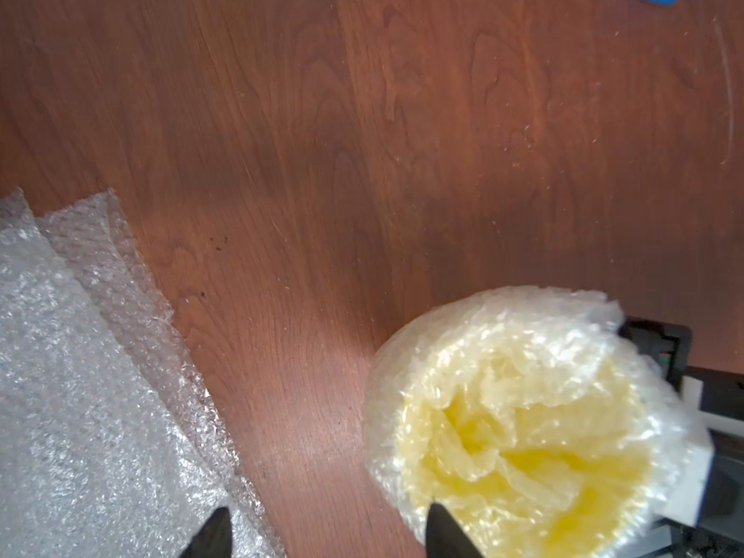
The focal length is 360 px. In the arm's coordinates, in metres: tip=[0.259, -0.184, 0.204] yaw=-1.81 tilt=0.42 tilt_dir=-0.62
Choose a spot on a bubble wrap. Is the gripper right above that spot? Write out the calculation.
Bubble wrap: at (387, 382)
Spot straight below the gripper: (295, 360)
Error right in the image ≈ 0.028 m
Error up in the image ≈ 0.021 m, ignoring height (the point only appears below the landing spot because of the viewpoint)
Image right, in the arm's axes = (cos(yaw), sin(yaw)) = (cos(-1.81), sin(-1.81)) = (-0.237, -0.972)
Image up, in the arm's axes = (-sin(yaw), cos(yaw)) = (0.972, -0.237)
Move = error right * image right + error up * image up = 0.028 * (-0.237, -0.972) + 0.021 * (0.972, -0.237) = (0.014, -0.032) m
New position = tip + move = (0.259, -0.184) + (0.014, -0.032) = (0.273, -0.216) m
Distance to move = sqrt(0.014^2 + (-0.032)^2) = 0.035 m
Lined up (within 0.02 m)? 0.035 >= 0.02, so no
